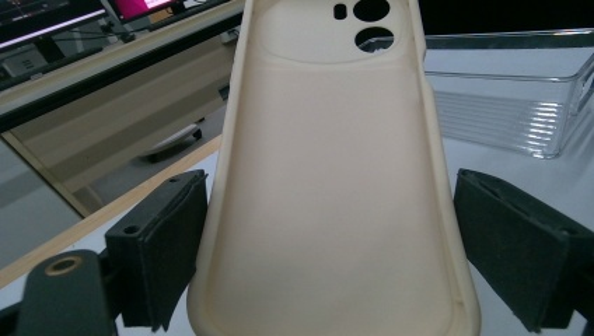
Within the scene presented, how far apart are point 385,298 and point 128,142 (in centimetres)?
146.6

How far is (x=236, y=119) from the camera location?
0.11 meters

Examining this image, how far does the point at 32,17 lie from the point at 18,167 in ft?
2.21

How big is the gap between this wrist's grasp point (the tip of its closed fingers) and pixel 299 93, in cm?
3.8

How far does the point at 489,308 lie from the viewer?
178 millimetres

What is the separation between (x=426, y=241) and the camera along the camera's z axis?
0.09 metres

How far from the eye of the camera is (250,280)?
3.38 inches

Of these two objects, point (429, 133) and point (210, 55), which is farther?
point (210, 55)

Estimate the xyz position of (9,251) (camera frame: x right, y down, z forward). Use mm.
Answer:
(-1096, 316, 1149)

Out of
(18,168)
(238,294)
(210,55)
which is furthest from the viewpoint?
(210,55)

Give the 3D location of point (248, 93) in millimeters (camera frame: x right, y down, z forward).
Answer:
(-19, -29, 119)

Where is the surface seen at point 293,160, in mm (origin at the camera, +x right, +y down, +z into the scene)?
(-1, -3, 102)

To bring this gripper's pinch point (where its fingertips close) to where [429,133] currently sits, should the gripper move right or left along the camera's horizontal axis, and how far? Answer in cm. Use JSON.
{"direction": "right", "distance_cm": 3.3}

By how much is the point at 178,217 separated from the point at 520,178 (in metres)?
0.27

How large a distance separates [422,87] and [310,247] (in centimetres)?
6.7

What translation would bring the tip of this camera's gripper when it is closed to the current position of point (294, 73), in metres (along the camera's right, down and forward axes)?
(-0.011, -0.047, 0.013)

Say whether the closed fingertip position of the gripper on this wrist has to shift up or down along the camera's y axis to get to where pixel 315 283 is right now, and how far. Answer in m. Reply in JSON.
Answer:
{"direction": "down", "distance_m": 0.025}

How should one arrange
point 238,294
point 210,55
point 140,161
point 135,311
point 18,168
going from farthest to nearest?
point 140,161 → point 210,55 → point 18,168 → point 238,294 → point 135,311

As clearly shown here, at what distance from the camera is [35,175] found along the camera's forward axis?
44.60 inches

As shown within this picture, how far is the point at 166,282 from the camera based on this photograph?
6.7cm

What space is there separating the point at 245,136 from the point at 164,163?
2003 millimetres

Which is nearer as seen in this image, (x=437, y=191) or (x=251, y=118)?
(x=437, y=191)

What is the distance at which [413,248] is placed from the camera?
0.284 feet

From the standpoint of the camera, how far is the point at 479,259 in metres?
0.08

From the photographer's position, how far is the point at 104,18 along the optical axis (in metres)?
1.46

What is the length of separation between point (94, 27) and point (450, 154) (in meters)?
1.81

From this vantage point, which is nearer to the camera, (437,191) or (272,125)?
(437,191)
